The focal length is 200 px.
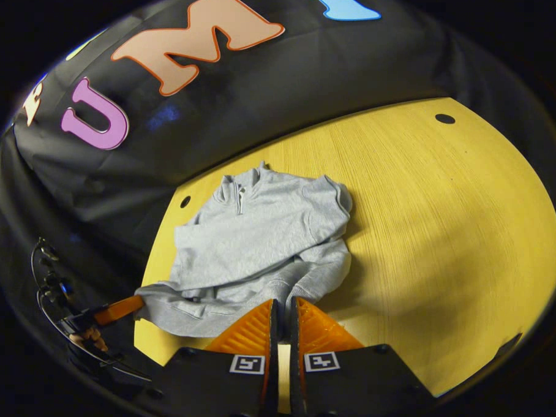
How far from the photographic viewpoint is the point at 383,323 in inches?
7.21

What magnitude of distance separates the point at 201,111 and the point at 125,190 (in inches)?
18.05

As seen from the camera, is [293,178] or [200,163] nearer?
[293,178]

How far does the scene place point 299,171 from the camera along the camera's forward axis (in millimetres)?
446

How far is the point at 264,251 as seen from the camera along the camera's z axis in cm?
29.9

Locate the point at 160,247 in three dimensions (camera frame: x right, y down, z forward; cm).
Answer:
(-39.4, 14.1, 56.0)

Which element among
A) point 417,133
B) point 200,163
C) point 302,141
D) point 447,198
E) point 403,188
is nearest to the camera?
point 447,198

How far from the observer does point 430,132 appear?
31.6cm

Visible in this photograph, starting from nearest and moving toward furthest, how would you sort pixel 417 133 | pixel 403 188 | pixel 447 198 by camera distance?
pixel 447 198
pixel 403 188
pixel 417 133

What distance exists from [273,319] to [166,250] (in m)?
0.553

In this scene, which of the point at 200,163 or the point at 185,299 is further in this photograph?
the point at 200,163

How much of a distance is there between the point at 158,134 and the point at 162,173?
18.4 cm

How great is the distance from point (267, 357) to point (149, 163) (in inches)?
26.07

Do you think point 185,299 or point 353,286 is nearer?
point 353,286

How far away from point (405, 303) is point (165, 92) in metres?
0.644

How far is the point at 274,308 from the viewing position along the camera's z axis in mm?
118

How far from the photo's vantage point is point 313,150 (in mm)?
468

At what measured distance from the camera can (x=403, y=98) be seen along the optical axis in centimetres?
38.0

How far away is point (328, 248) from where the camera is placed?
0.254 m

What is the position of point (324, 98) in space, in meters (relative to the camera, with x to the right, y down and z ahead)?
(0.110, -0.301, 0.392)

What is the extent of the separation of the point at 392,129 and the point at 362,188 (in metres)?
0.218

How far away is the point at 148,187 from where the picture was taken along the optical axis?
61.7 centimetres

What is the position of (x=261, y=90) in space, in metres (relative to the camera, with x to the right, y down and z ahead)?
(-0.037, -0.306, 0.371)
